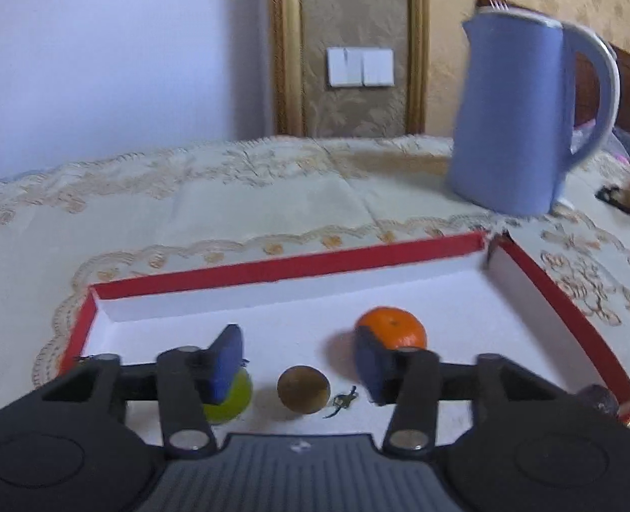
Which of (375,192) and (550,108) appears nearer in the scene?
(550,108)

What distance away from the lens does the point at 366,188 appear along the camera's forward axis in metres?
0.437

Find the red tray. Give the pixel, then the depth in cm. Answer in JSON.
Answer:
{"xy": [291, 266], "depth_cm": 25.8}

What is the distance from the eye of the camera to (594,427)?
0.171 ft

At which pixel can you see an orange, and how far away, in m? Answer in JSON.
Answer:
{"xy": [394, 327], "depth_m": 0.203}

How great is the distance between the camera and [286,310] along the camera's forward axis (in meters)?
0.259

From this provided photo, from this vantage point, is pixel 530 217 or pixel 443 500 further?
pixel 530 217

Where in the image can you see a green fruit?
(230,399)

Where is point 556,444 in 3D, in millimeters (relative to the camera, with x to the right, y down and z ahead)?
(44, 34, 50)

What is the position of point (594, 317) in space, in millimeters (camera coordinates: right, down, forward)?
(232, 54, 244)

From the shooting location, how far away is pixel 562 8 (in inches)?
36.72

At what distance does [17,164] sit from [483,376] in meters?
0.999

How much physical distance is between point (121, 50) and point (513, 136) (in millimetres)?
791

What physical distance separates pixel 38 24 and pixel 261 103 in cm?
59.3

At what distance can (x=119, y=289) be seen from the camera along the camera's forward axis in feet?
0.770

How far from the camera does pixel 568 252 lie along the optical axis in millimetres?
322

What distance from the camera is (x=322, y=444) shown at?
62mm

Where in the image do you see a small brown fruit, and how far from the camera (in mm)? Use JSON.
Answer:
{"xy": [303, 389], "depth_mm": 174}

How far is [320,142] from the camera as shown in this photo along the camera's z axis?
1.912ft

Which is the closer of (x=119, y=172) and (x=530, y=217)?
(x=530, y=217)

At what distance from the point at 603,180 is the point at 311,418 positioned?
627 millimetres
